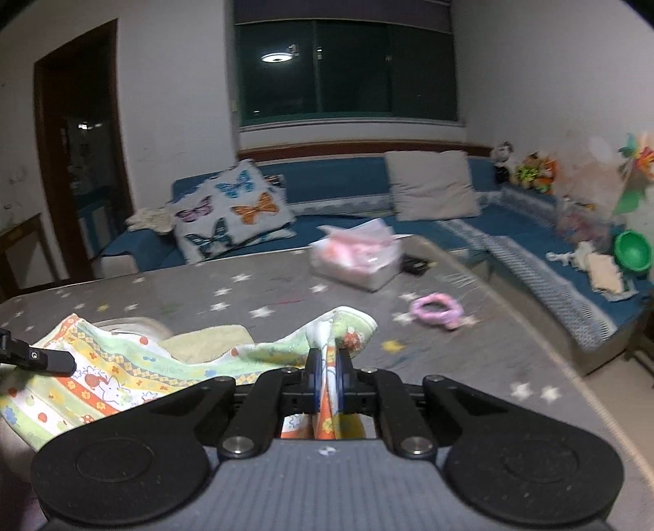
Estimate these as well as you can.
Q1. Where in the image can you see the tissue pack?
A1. (356, 257)

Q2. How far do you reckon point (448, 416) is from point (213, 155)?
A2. 7.0 feet

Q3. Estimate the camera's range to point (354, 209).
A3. 6.4 feet

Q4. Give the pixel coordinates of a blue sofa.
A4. (335, 184)

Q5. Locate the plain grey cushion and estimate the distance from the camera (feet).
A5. (433, 184), 6.0 feet

